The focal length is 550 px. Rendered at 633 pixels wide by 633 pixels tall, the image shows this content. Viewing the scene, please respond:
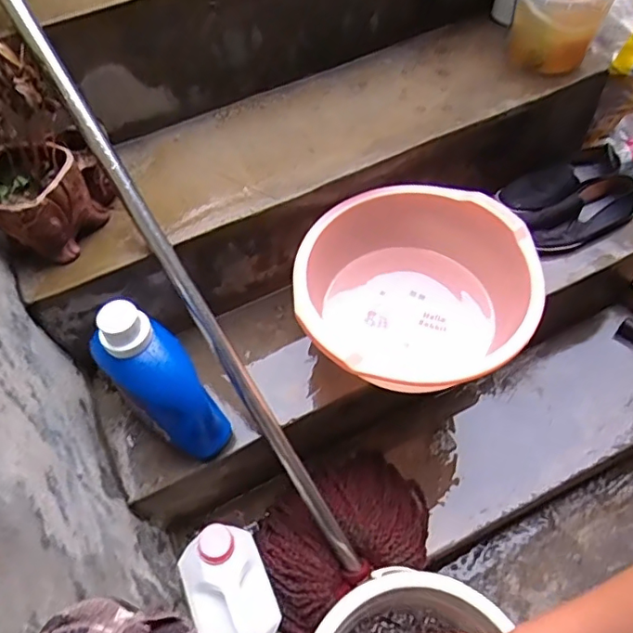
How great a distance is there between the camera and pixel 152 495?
802 mm

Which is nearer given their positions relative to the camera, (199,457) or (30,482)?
(30,482)

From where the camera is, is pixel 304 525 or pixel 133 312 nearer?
pixel 133 312

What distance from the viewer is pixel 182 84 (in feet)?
2.883

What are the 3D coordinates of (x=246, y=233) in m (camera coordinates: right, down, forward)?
(-0.107, -0.127, 0.840)

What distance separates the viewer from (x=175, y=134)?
2.989ft

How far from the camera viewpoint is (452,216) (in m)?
0.893

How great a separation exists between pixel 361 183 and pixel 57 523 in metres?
0.624

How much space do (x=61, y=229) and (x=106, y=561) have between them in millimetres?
418

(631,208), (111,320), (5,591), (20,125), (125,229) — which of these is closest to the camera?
(5,591)

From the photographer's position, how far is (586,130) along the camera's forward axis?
3.675 ft

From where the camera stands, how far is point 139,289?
82.6cm

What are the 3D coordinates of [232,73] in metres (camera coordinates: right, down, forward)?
(-0.139, -0.401, 0.910)

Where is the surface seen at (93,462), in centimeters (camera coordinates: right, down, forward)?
(-29.6, 19.4, 73.1)

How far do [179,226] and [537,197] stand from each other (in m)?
0.643

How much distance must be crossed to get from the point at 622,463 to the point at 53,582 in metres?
1.084

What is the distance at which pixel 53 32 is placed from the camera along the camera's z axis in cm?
74.5

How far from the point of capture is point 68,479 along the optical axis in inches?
24.05

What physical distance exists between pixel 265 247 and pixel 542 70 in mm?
574

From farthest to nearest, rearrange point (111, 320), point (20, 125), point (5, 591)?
point (20, 125)
point (111, 320)
point (5, 591)

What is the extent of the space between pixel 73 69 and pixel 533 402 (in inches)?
38.17

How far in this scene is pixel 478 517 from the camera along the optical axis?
3.143ft
